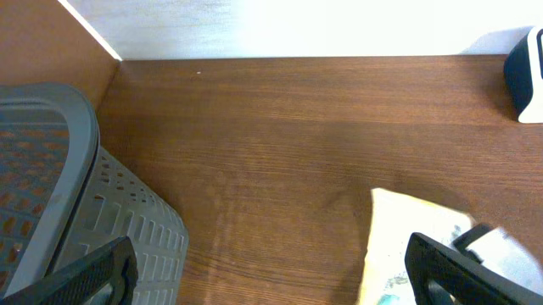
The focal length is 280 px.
how far ahead of the gripper tips is the grey perforated basket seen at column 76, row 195 along its axis
[a] 2.9 inches
[b] 5.9 inches
Answer:
[a]
In which direction and by how much should the end effector translate sideways to align with the grey perforated basket?
[a] 4.9 inches right
[b] 4.9 inches left
Answer:
[b]
